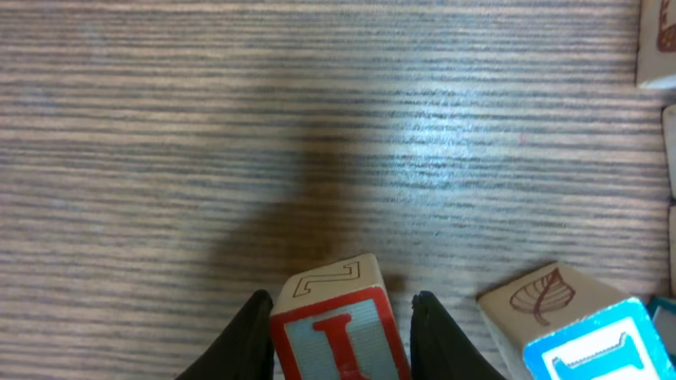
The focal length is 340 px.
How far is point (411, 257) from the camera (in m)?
0.110
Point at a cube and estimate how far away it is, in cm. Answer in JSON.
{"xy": [334, 331], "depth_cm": 8.1}
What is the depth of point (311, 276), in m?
0.103
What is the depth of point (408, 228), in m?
0.110
